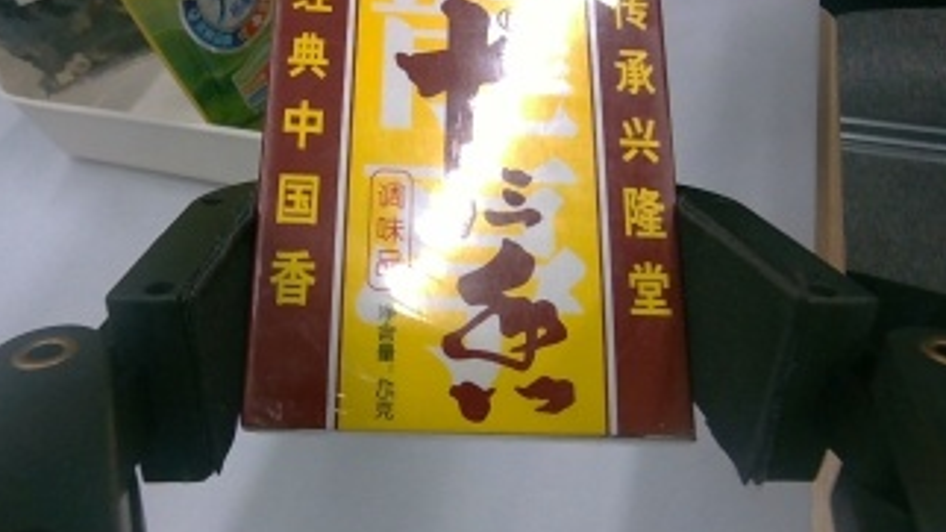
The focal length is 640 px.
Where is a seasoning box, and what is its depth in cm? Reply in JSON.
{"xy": [468, 310], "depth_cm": 7.7}
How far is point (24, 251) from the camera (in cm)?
31.2
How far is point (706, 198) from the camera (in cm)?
8.5
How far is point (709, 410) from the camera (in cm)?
7.7
